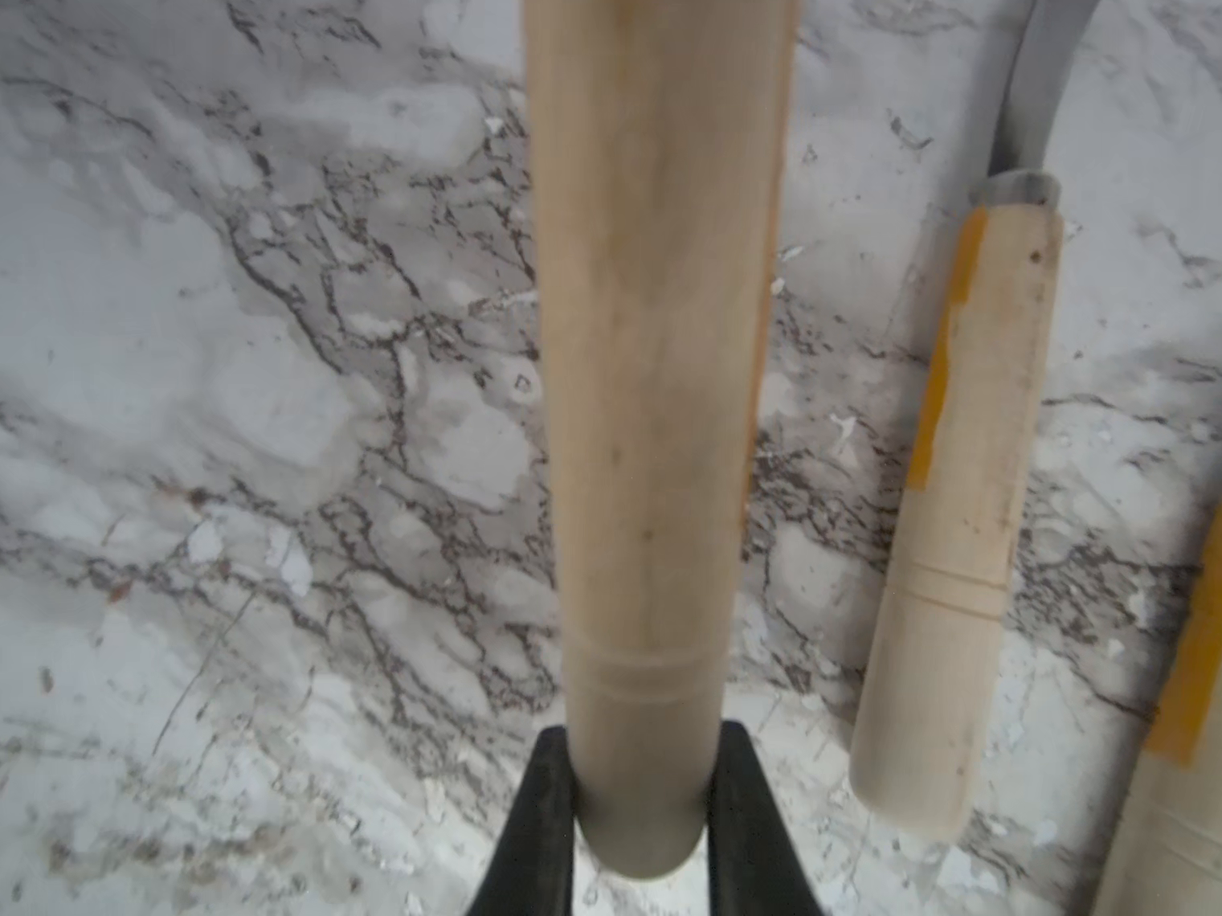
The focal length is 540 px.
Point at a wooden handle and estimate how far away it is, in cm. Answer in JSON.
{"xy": [932, 672], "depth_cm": 11.3}
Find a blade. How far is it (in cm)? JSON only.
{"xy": [1034, 117], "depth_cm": 13.8}
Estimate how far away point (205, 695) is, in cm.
11.8
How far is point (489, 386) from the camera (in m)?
0.126
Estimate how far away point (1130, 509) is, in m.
0.140
